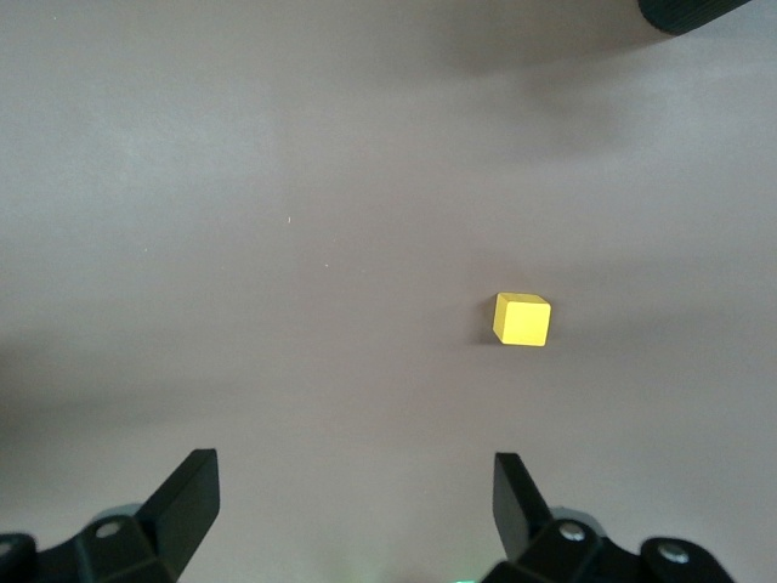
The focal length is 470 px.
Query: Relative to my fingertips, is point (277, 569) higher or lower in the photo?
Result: lower
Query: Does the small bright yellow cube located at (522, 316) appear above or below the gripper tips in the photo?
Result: above
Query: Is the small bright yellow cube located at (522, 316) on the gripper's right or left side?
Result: right
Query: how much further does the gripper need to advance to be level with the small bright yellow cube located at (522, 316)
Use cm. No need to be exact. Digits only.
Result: 34
